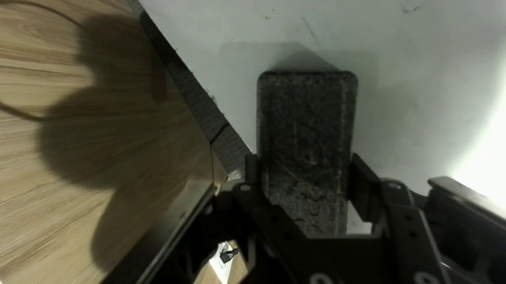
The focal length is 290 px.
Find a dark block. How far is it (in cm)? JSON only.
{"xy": [306, 133], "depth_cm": 14.8}
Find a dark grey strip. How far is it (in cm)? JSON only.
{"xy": [185, 94], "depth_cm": 99.0}
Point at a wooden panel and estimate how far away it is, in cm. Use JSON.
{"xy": [35, 189], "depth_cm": 34.1}
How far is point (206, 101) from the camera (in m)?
0.993
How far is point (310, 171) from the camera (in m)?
0.151
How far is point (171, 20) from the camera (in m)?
0.174
